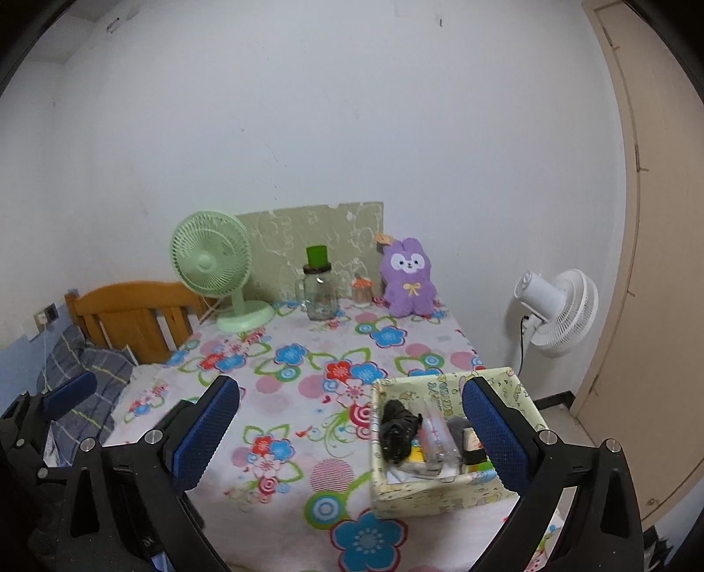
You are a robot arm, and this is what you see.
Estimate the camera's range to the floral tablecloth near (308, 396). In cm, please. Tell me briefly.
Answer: Maybe 44.4 cm.
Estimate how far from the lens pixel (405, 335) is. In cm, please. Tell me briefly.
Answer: Roughly 60.6 cm.
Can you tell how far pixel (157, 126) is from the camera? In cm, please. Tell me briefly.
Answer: 58.1 cm from the camera.
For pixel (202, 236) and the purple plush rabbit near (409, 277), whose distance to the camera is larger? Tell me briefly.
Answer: Probably the purple plush rabbit near (409, 277).
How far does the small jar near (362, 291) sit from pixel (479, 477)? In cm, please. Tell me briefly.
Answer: I'd say 58.1 cm.
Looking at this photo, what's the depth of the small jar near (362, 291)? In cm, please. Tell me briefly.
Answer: Looks like 72.9 cm.
